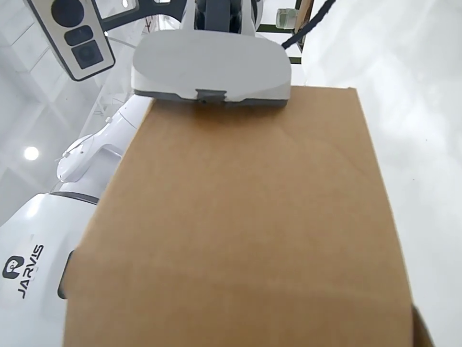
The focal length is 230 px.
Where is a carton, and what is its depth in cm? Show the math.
Location: (239, 250)
Opposite edges: (73, 253), (401, 253)
Size in the image = 401 - 73 = 328 px
Real size ~ 8.0 cm
Depth = focal length * real size / size in the image = 230 * 8.0 / 328 = 5.6 cm
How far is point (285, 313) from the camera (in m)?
0.048
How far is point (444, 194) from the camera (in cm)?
20.6
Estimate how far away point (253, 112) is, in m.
0.084
